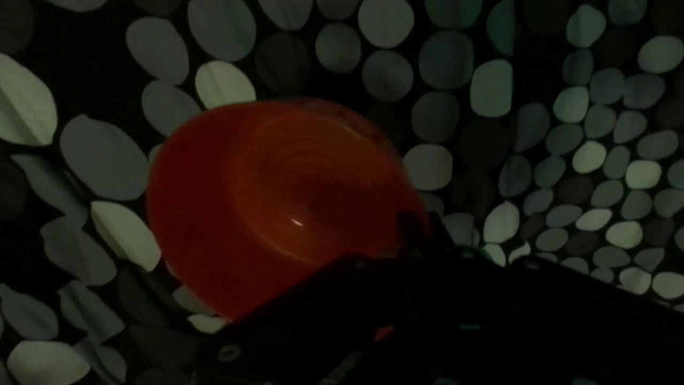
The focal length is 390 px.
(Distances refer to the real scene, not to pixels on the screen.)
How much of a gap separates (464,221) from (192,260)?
24.0cm

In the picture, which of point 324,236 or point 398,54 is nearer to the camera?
point 324,236

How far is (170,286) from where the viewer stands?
1.383 ft

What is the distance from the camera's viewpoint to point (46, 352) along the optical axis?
0.475m

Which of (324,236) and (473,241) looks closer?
(324,236)

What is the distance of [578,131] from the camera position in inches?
12.34

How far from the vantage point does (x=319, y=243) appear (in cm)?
22.3

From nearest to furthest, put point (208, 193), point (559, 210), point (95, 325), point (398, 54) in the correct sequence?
1. point (208, 193)
2. point (398, 54)
3. point (559, 210)
4. point (95, 325)

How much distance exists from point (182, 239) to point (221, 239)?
0.020 m

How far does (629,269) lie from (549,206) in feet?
0.356

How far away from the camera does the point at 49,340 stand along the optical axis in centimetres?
46.7

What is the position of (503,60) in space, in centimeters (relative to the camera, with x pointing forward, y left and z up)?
(29.2, -11.8, 10.0)

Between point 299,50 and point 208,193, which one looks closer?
point 208,193

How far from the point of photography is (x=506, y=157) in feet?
1.062

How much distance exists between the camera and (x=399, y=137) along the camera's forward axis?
32.6 centimetres

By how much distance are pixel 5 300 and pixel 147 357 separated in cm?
16.8

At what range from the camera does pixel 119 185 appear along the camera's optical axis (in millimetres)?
374

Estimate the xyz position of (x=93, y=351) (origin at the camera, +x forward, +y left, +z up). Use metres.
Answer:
(0.476, 0.304, -0.191)

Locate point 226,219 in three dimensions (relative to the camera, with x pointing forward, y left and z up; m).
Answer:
(0.210, 0.063, -0.013)

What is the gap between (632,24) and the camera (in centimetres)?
28.1

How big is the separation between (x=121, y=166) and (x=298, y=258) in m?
0.238

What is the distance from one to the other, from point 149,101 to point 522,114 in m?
0.308

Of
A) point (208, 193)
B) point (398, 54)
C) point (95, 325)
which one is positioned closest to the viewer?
point (208, 193)
